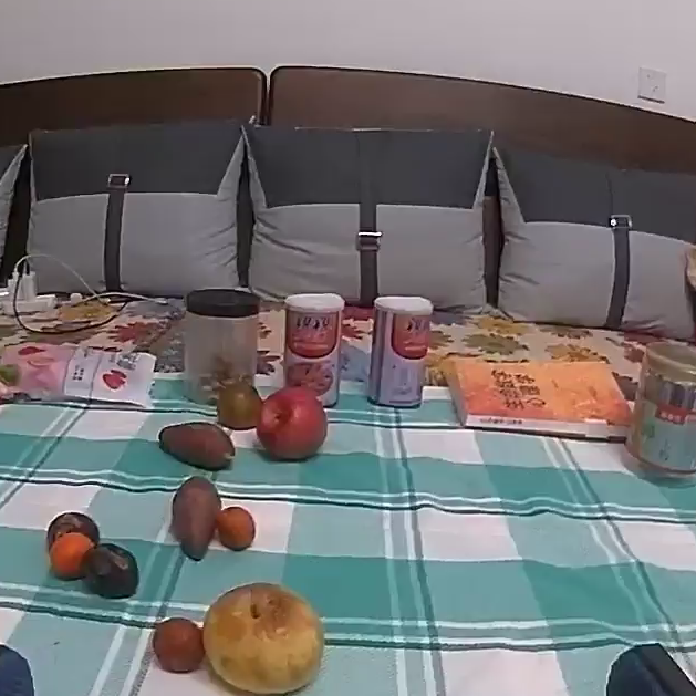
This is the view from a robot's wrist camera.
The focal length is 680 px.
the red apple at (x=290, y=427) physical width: 64 millimetres
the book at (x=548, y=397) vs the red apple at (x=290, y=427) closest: The red apple
